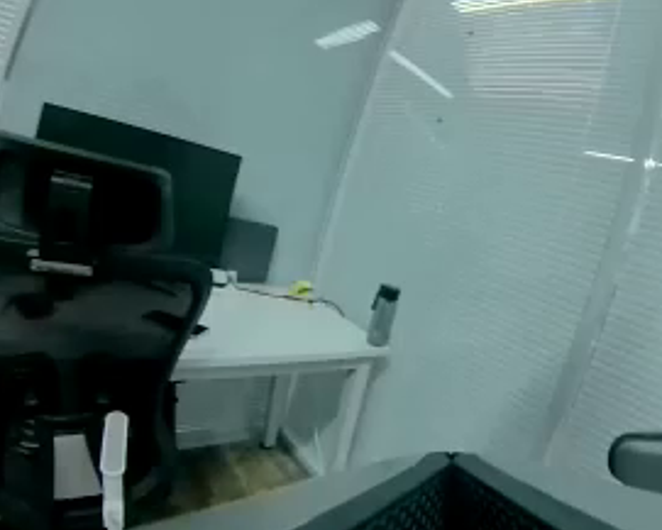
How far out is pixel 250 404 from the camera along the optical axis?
1741 millimetres

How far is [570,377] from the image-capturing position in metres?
0.745

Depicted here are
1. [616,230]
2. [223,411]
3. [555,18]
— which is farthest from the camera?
[223,411]

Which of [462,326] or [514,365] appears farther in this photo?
[462,326]

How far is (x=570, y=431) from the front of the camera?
2.374 ft

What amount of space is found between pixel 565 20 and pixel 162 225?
47.26 inches

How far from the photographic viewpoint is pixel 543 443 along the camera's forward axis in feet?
2.552

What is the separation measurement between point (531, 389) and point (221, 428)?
1400 millimetres

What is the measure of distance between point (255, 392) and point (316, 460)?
0.417 meters

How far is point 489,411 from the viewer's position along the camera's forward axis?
920mm

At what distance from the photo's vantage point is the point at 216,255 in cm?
132.2

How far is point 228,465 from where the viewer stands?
1.543 metres

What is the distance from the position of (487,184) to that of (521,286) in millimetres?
336

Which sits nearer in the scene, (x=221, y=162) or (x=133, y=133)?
(x=133, y=133)

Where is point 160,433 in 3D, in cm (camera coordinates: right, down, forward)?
(-41.9, 38.4, 85.1)

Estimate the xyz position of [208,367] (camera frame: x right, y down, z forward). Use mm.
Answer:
(-292, 234, 884)

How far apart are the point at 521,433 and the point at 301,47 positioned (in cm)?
154.3

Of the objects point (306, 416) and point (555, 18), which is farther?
point (306, 416)

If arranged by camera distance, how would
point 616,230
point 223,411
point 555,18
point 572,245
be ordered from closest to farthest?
point 616,230
point 572,245
point 555,18
point 223,411

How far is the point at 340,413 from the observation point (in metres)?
1.247

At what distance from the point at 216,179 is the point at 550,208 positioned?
103.8cm

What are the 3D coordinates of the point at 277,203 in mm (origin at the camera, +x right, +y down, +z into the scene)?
(-218, -242, 1530)

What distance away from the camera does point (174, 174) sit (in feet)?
3.852
